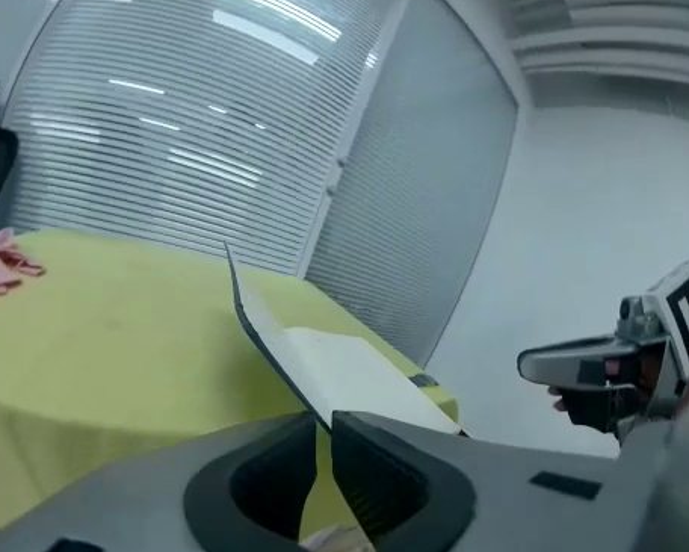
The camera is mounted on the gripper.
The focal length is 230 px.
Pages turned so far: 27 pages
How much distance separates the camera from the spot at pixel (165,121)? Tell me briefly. Maybe 432 mm.
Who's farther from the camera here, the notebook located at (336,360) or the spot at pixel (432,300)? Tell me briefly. The spot at pixel (432,300) is farther.
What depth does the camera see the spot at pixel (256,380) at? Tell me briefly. Close to 182 mm.
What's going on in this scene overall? A gripper with dark, curved fingers is reaching toward an open book with blank pages on a yellow-covered table. Behind it are windows with horizontal blinds and a plain pale wall, and another gripper-like device appears on the right. Something pink lies at the left edge of the table.
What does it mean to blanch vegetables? Boil them briefly, then chill them in ice water.
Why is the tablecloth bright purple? It's not purple; it's yellow.
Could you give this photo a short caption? A gripper at an open notebook
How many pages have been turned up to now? 27 pages
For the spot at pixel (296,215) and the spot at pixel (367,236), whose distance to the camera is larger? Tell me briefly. The spot at pixel (367,236) is the more distant one.
